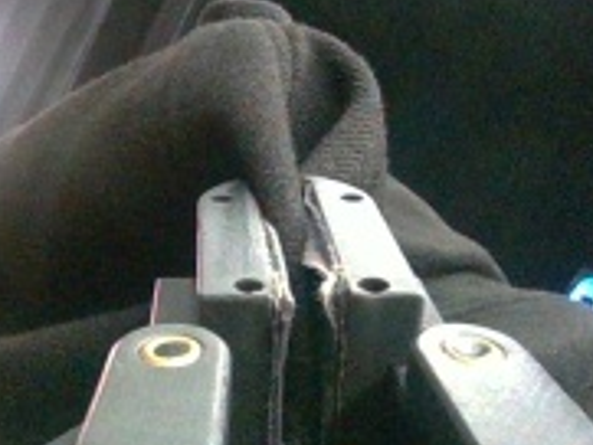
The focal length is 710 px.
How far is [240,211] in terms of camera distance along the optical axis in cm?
10.3

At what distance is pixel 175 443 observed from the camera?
61 millimetres

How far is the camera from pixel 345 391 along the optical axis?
85mm

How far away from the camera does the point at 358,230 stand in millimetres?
97

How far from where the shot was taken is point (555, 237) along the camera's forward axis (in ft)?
5.431

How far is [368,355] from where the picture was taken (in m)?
0.084
